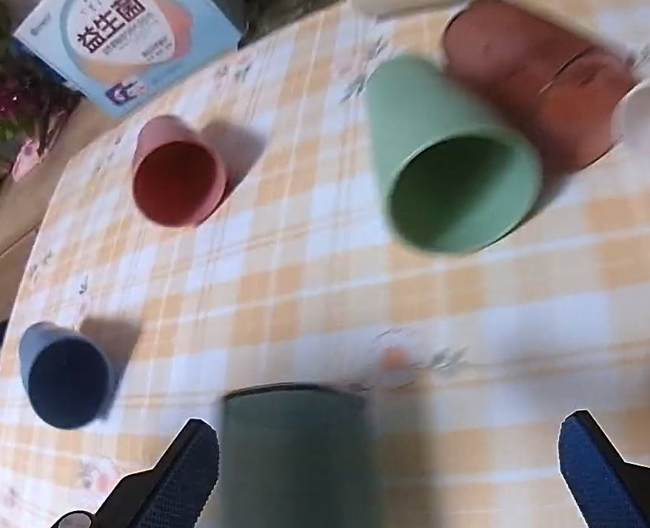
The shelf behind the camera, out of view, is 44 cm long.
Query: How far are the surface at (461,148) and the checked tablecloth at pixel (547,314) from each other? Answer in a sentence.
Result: That's roughly 9.5 centimeters.
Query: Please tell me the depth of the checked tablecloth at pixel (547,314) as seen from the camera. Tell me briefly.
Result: Somewhere near 19.0 centimeters.
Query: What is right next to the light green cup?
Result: A reddish-brown cup-like object is right next to the light green cup.
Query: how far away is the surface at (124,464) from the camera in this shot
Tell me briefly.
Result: Approximately 28.8 centimeters.
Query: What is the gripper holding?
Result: Nothing, its jaws are open.
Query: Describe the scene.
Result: Several cups in green, blue and reddish colours are spread over a yellow and white checked tablecloth with a floral pattern. A light blue box with Chinese writing is at the top left, near some plants or flowers. Two dark gripper fingers reach in from the bottom, on either side of a dark green cup.
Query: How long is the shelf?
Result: 44 cm
